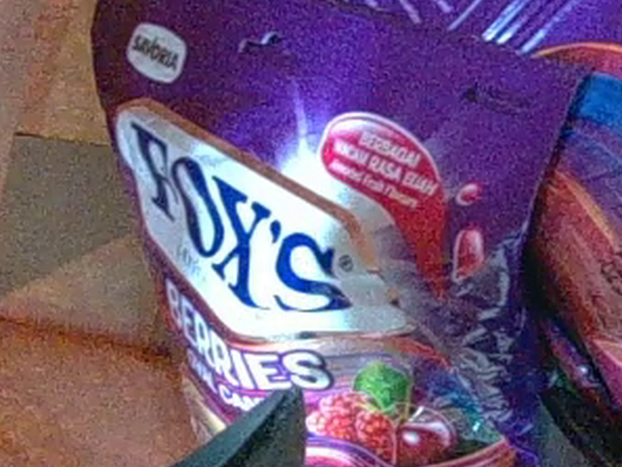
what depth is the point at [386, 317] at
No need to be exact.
13 cm
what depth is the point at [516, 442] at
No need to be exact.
13 cm
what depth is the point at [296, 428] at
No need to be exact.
14 cm
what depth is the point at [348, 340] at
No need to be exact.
14 cm
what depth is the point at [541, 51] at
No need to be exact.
11 cm
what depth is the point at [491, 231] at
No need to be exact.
12 cm
